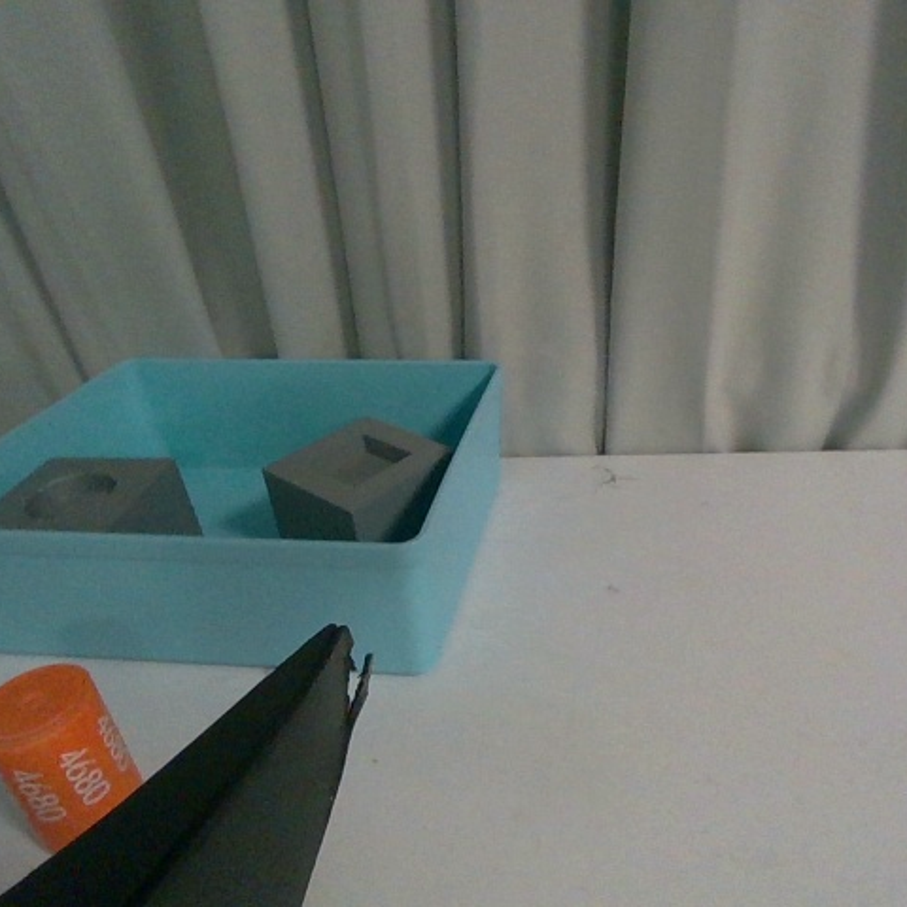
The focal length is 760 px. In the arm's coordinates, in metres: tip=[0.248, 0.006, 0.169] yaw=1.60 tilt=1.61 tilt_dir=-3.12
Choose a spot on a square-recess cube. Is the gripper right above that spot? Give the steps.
Square-recess cube: at (361, 482)
Where the gripper would land: below the image
Error right in the image ≈ -0.143 m
Error up in the image ≈ 0.338 m
Image right, in the arm's axes = (cos(yaw), sin(yaw)) = (cos(1.60), sin(1.60)) = (-0.029, 1.000)
Image up, in the arm's axes = (-sin(yaw), cos(yaw)) = (-1.000, -0.029)
Move = error right * image right + error up * image up = -0.143 * (-0.029, 1.000) + 0.338 * (-1.000, -0.029) = (-0.334, -0.153) m
New position = tip + move = (0.248, 0.006) + (-0.334, -0.153) = (-0.086, -0.147) m
Distance to move = sqrt((-0.334)^2 + (-0.153)^2) = 0.367 m
Lined up (within 0.02 m)? 0.367 >= 0.02, so no
